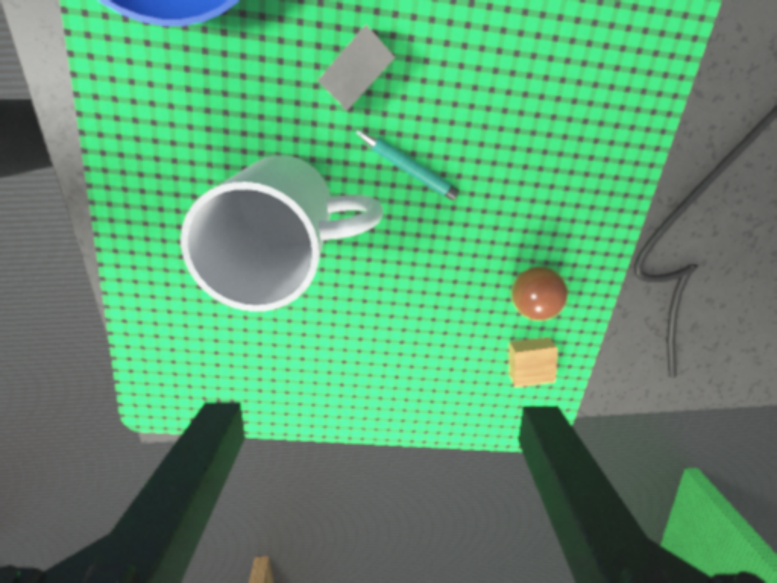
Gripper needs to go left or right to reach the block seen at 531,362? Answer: right
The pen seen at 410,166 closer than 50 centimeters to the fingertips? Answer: yes
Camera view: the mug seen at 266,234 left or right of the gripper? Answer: left
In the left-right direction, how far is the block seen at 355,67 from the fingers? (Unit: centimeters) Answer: left 1.7 centimeters
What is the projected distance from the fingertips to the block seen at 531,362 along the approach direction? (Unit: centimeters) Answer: roughly 23.8 centimeters
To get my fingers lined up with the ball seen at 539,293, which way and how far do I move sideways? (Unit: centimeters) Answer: right 11.5 centimeters
